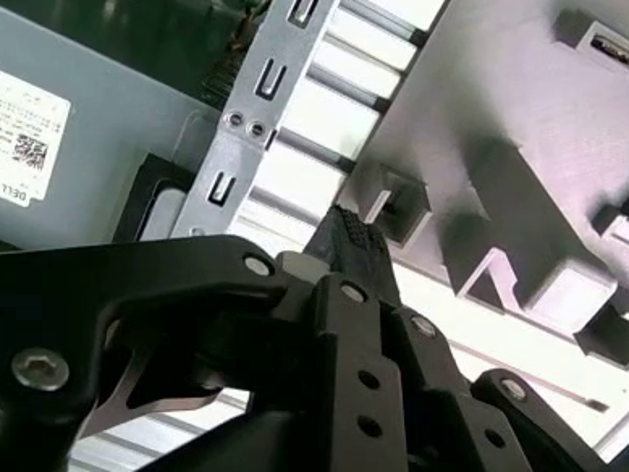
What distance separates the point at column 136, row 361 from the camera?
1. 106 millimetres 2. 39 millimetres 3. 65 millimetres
1
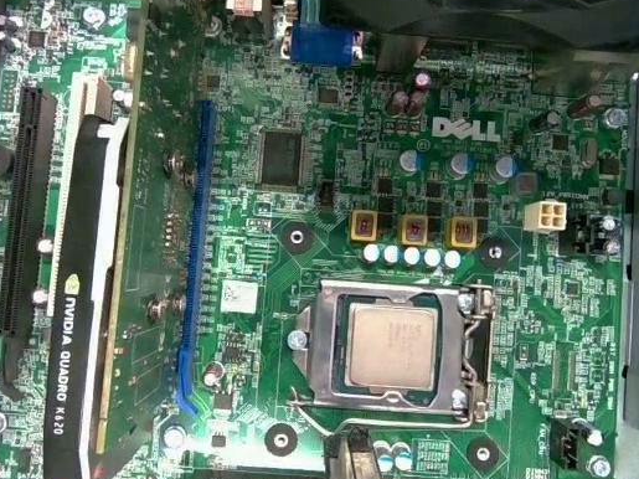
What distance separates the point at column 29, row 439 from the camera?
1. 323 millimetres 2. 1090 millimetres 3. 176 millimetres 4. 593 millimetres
3
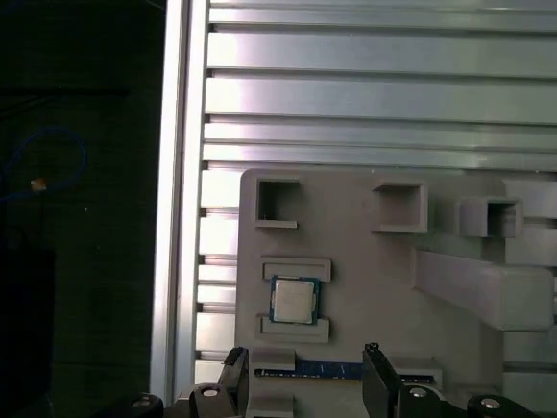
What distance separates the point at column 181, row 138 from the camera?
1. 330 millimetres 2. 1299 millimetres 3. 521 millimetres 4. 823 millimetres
1
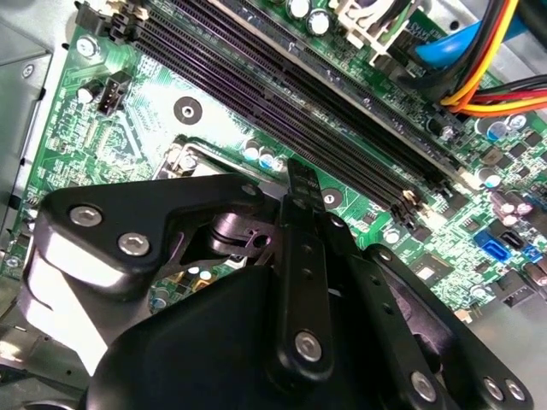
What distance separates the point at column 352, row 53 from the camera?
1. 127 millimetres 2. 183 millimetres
1
